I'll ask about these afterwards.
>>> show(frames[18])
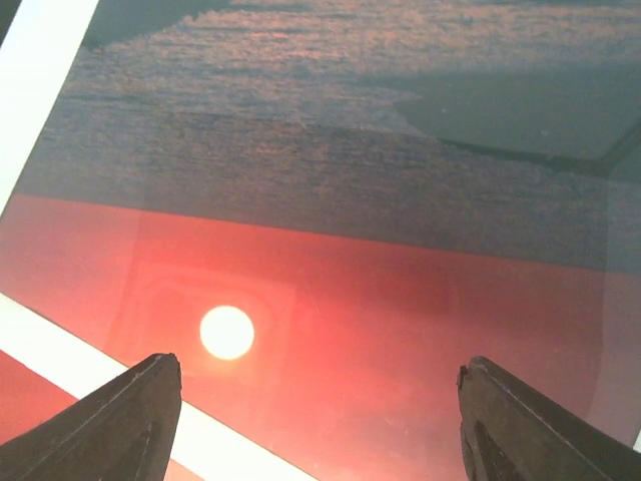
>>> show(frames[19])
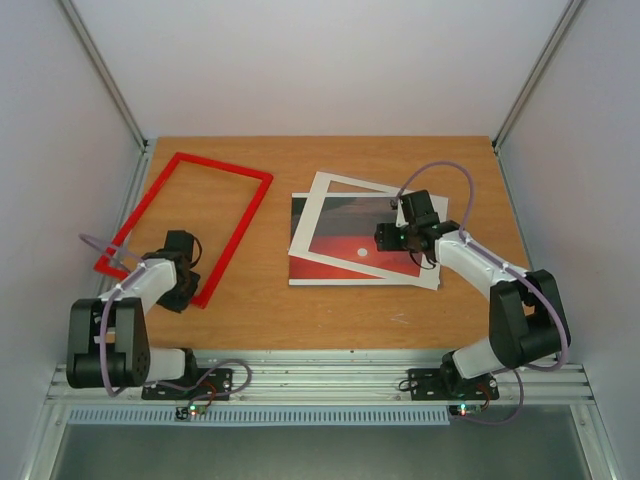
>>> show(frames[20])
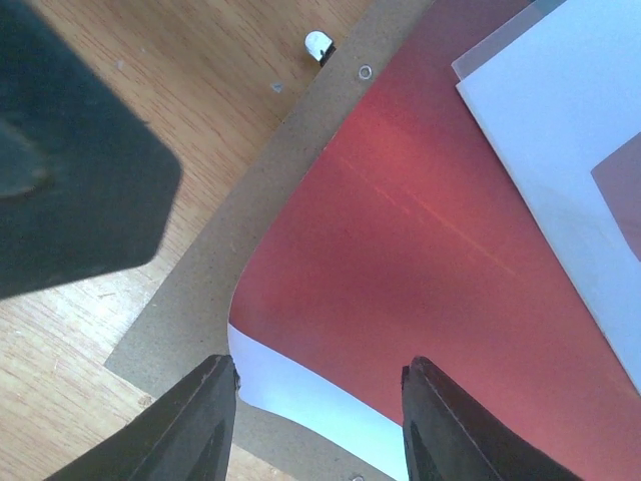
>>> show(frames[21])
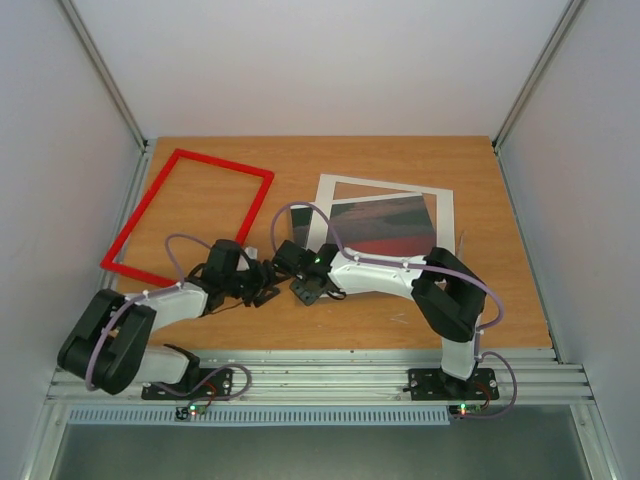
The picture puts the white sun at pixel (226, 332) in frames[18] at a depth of 178 mm.
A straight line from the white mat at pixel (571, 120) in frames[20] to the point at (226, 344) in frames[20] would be 133 mm long.
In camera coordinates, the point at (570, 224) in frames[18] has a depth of 153 mm.
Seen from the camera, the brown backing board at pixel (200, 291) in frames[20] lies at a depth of 120 mm.
